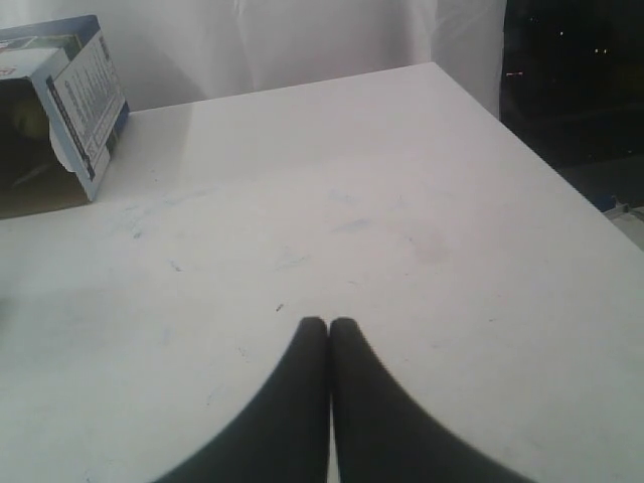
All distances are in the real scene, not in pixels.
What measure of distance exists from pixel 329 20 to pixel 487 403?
1.939 feet

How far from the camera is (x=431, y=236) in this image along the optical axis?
0.402 meters

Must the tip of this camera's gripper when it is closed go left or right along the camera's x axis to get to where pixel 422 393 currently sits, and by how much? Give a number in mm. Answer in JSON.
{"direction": "right", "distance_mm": 59}

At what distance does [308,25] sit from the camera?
0.712 meters

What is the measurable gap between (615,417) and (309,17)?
0.617m

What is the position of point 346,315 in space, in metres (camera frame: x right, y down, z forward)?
(0.018, 0.063, 0.338)

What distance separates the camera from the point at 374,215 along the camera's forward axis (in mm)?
433

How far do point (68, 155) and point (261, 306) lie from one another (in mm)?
259

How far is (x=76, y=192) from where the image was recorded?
479 millimetres

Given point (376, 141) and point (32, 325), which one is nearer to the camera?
point (32, 325)

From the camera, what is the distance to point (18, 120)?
445 millimetres

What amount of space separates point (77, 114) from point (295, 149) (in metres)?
0.223

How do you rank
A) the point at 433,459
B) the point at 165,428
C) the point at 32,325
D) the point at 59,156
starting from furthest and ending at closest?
1. the point at 59,156
2. the point at 32,325
3. the point at 165,428
4. the point at 433,459

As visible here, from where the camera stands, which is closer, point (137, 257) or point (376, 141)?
point (137, 257)

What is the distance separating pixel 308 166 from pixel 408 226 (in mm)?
145

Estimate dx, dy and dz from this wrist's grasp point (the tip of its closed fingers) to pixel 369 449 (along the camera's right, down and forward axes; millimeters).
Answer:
(7, -2, -54)

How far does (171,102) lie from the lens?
0.745m

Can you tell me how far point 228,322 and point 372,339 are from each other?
0.326 ft

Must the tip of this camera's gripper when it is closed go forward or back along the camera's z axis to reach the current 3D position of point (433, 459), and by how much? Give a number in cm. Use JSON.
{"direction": "back", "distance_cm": 5.8}

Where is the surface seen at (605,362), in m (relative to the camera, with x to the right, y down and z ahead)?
(0.166, 0.081, 0.292)

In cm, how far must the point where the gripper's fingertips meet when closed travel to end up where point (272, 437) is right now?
5.2

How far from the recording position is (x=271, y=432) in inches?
2.78

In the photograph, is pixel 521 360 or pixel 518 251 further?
pixel 518 251

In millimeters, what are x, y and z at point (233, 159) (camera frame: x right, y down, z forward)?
(-94, -70, 541)

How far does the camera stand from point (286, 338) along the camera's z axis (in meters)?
0.324

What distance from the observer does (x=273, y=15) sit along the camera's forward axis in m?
0.699

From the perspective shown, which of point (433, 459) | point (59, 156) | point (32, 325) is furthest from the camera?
point (59, 156)
